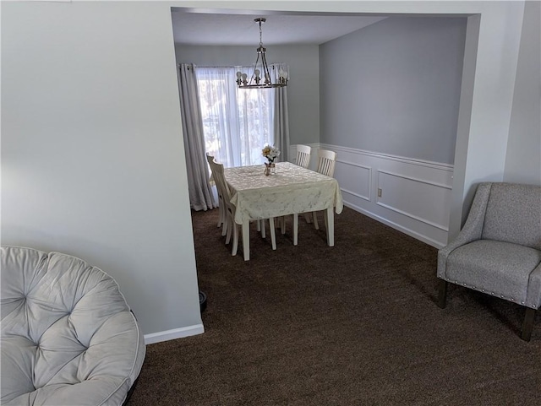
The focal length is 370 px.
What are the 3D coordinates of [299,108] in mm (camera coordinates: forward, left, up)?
(5688, -444, 1440)

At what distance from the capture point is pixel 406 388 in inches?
77.2

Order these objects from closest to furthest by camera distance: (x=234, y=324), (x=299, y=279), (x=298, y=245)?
1. (x=234, y=324)
2. (x=299, y=279)
3. (x=298, y=245)

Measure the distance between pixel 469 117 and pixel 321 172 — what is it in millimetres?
1811

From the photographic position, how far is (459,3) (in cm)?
253

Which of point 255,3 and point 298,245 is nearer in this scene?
point 255,3

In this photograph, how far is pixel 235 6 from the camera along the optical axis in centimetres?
207

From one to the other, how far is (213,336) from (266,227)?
7.13 feet

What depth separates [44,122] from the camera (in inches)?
75.0

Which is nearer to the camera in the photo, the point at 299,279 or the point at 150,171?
the point at 150,171

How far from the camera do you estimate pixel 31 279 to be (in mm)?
1675

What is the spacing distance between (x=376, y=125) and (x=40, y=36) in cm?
357

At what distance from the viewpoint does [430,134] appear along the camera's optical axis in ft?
12.2

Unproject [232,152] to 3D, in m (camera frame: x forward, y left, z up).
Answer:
(5.57, 0.56, 0.76)

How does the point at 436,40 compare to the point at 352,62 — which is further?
the point at 352,62

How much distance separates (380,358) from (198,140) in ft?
12.9

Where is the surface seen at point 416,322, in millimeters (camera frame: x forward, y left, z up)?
(2531, -987, -813)

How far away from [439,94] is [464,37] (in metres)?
0.52

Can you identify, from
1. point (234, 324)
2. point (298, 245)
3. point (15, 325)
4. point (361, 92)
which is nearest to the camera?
point (15, 325)

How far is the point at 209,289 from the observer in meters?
3.11

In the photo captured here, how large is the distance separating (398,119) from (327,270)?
1917 mm

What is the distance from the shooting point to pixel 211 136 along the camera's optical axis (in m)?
5.44

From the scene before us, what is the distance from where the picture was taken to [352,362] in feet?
7.15
